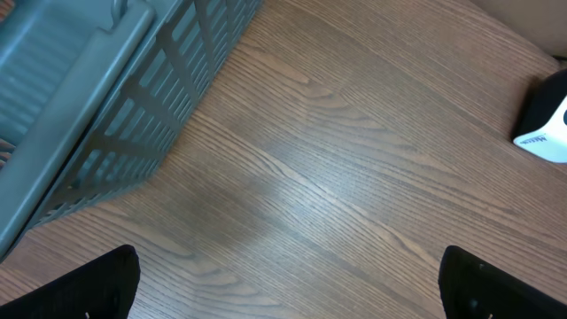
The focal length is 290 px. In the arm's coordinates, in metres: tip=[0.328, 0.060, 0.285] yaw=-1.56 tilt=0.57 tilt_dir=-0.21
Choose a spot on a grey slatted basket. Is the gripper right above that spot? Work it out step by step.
Grey slatted basket: pixel (93, 138)
Where the gripper would land: (252, 206)
Error right in the image: about -0.092 m
Error up in the image: about 0.049 m
Image right, in the arm's axes = (cos(yaw), sin(yaw)) = (cos(-1.56), sin(-1.56)) = (0.011, -1.000)
Image up, in the arm's axes = (-sin(yaw), cos(yaw)) = (1.000, 0.011)
Move = error right * image right + error up * image up = -0.092 * (0.011, -1.000) + 0.049 * (1.000, 0.011) = (0.048, 0.093) m
New position = tip + move = (0.328, 0.060) + (0.048, 0.093) = (0.376, 0.153) m
Length of the move = sqrt(0.048^2 + 0.093^2) = 0.105 m
Lined up (within 0.02 m)? 0.105 >= 0.02, so no
